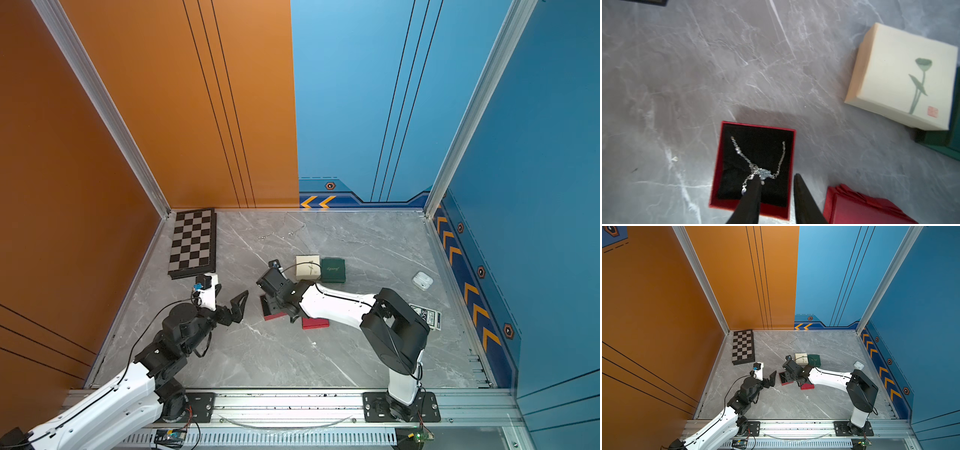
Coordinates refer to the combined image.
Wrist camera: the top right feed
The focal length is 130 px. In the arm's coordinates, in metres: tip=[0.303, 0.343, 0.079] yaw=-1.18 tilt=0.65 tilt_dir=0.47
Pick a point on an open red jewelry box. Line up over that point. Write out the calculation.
Open red jewelry box: at (718, 164)
Going straight down, the gripper lands at: (780, 166)
Error right in the image ≈ -0.065 m
Error up in the image ≈ 0.002 m
Image right, in the arm's axes = (cos(yaw), sin(yaw)) = (cos(-1.18), sin(-1.18)) = (0.381, -0.925)
Image up, in the arm's axes = (-sin(yaw), cos(yaw)) = (0.925, 0.381)
Move = error right × image right + error up × image up = -0.065 × (0.381, -0.925) + 0.002 × (0.925, 0.381) = (-0.023, 0.061) m
New position = tip + move = (0.303, 0.343) + (-0.023, 0.061) = (0.280, 0.404) m
Length of the move = √((-0.023)² + 0.061²) = 0.065 m
Lined up already (within 0.02 m)? 0.065 ≥ 0.02, so no
